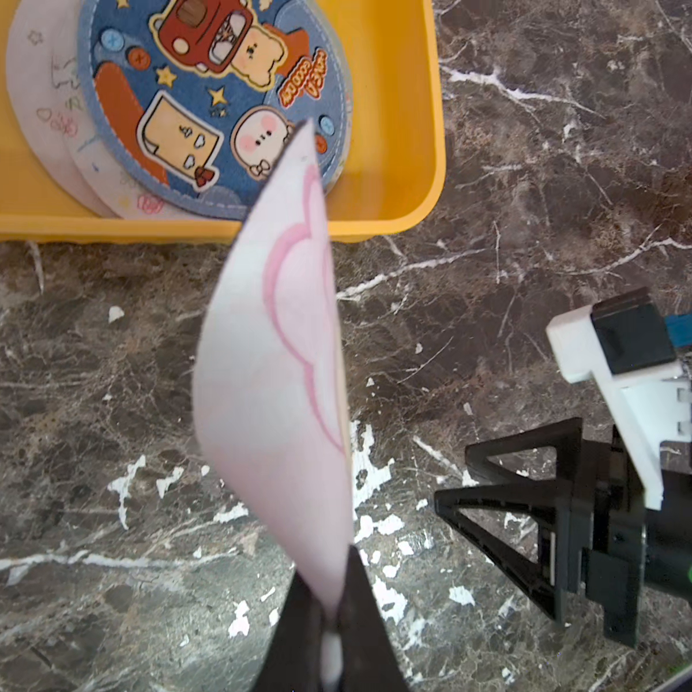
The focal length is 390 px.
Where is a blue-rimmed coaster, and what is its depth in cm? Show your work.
Location: (205, 78)
Opposite edges: (89, 109), (351, 109)
Span in pixels = 351 - 89 = 262 px
Real span ≈ 18.1 cm
Depth = focal length · real span / span in pixels = 390 · 18.1 / 262 = 26.9 cm
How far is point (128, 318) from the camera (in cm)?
26.0
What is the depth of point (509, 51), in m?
0.38
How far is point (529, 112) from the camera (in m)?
0.39
